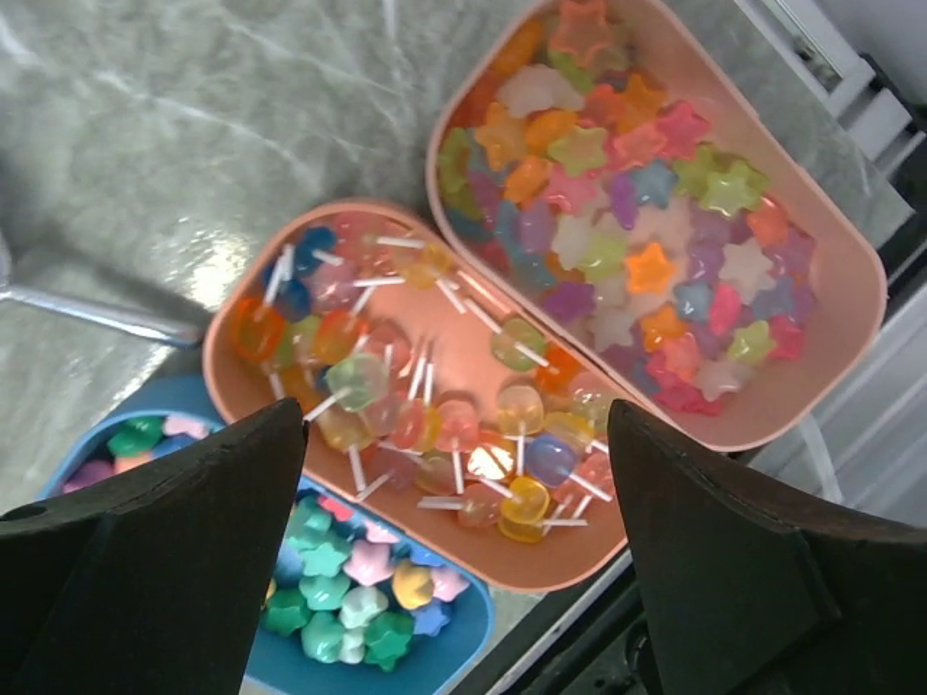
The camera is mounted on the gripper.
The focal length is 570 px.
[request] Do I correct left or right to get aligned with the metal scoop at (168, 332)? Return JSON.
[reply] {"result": "left"}
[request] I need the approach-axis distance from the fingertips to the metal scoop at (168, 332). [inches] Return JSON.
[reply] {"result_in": 2.4}
